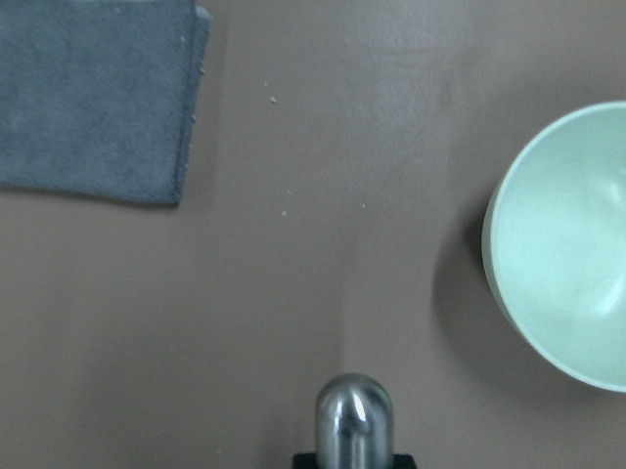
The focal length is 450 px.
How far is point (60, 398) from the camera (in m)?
0.258
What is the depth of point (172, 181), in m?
0.253
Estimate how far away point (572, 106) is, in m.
0.272
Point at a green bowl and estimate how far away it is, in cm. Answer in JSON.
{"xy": [555, 219], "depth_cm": 26.0}
